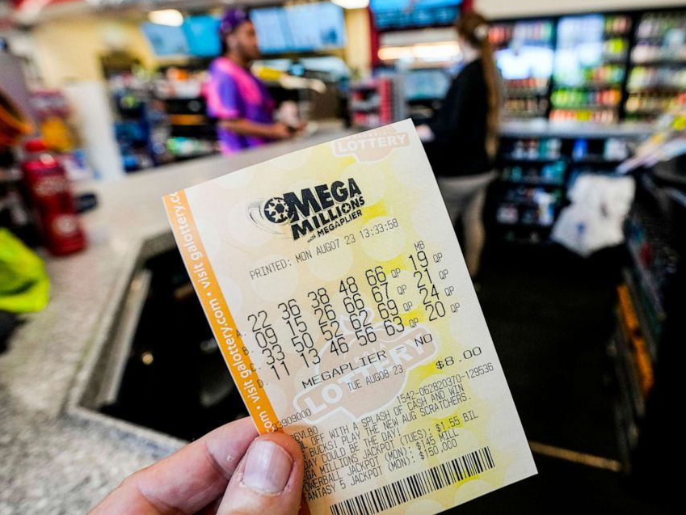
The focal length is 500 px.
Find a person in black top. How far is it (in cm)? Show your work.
Pixel: (467, 136)
Edge pixels: (469, 272), (472, 12)
Size in pixels = √((472 - 469)² + (272 - 12)²) = 260 px
Actual size ≈ 155.0 cm
Distance = focal length · actual size / size in pixels = 500 · 155.0 / 260 = 298.1 cm
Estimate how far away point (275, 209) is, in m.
0.813
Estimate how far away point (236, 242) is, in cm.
80.7
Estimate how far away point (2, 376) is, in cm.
130.4
